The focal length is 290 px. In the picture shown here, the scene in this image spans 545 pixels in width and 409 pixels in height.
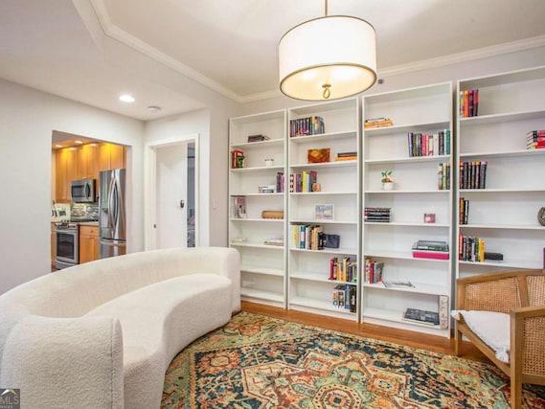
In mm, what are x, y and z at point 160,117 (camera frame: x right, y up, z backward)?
(-1493, 1160, -3832)

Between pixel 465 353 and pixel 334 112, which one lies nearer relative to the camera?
pixel 465 353

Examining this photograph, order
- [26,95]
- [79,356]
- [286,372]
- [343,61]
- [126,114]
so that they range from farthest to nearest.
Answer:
[126,114] > [26,95] > [286,372] > [343,61] > [79,356]

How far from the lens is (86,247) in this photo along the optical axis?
15.5 ft

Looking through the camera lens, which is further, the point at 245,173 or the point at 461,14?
the point at 245,173

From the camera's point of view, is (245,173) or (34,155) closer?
(34,155)

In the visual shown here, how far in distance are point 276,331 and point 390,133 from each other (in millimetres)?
2350

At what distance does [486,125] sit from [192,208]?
4299mm

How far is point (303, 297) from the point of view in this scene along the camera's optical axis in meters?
3.56

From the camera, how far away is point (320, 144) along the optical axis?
3.52m

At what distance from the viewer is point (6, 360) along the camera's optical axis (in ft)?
3.70

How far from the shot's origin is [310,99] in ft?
6.53

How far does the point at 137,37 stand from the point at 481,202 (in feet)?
11.4

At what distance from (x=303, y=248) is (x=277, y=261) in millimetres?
569

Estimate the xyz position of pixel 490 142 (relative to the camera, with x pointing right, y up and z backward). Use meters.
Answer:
(2.05, 0.58, -2.78)

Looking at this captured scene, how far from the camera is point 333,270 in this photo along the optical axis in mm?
3210

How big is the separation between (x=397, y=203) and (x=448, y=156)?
67 cm

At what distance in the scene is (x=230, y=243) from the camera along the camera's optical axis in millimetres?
3794

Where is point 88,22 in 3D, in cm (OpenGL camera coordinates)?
(-124, 123, -193)

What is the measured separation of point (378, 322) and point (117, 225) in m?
3.58

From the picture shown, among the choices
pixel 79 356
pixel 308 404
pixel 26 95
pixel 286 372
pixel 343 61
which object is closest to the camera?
pixel 79 356

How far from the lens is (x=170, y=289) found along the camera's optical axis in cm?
248

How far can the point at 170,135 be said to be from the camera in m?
3.76
